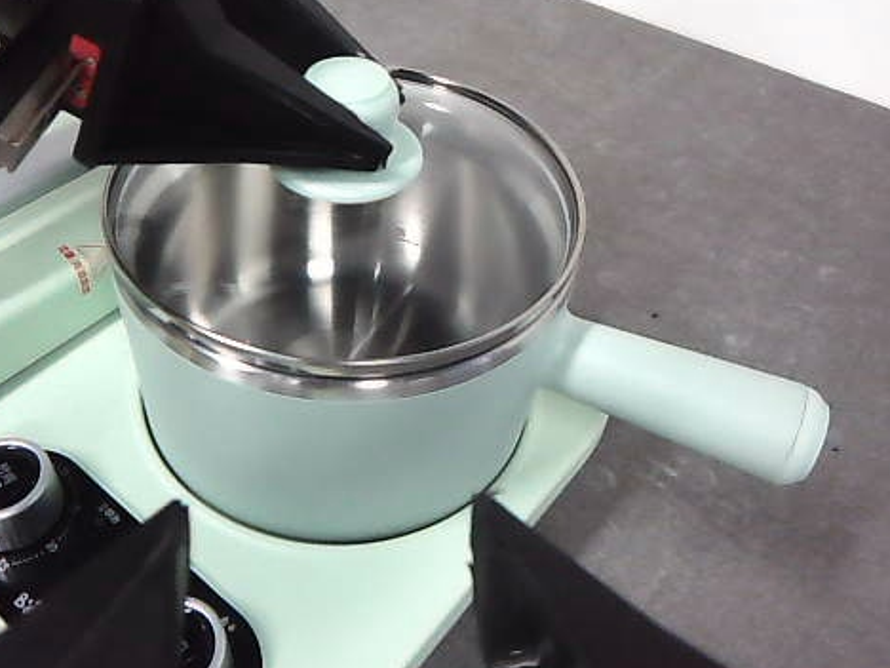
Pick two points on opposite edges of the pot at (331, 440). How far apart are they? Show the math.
Physical size ≈ 14.9 cm
Edges: (432, 76), (488, 485)
Apparent size = sqrt((488 - 432)^2 + (485 - 76)^2) = 413 px
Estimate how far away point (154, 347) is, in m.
0.259
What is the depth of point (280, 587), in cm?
28.1
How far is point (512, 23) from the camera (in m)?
0.666
